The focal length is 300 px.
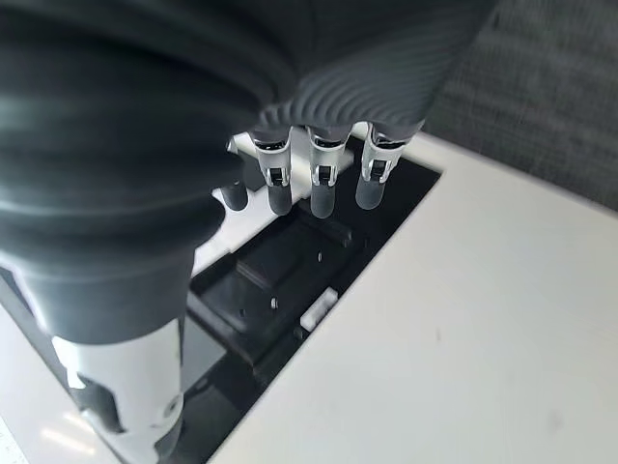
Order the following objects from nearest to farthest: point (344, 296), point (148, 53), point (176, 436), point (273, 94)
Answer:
point (148, 53) → point (273, 94) → point (176, 436) → point (344, 296)

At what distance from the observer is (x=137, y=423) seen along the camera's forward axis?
3.22 inches

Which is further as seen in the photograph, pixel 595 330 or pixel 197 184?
pixel 595 330

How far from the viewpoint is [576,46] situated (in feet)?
1.528

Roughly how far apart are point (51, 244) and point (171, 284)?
2.2cm

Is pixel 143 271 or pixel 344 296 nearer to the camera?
pixel 143 271

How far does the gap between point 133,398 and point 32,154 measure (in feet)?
0.207

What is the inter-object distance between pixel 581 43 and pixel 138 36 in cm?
69.3

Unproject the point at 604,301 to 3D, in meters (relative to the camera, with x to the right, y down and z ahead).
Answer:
(0.368, 0.064, 0.358)

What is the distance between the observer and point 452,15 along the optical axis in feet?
0.183

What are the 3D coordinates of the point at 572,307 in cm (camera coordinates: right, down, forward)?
(31.7, 6.9, 34.7)

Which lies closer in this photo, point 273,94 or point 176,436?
point 273,94

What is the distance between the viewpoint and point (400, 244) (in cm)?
37.3

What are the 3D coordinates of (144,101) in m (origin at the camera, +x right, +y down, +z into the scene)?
(-0.020, -0.020, 0.041)

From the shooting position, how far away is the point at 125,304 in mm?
59

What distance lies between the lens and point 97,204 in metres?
0.043

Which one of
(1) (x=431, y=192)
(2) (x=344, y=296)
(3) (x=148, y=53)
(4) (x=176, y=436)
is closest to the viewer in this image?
(3) (x=148, y=53)

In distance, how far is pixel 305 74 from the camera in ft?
0.201

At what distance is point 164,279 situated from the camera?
6.2cm

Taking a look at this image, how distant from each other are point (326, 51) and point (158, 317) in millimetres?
64

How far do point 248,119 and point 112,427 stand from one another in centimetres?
8.3

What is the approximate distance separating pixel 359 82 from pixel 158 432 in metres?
0.109

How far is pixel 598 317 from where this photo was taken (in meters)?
0.342
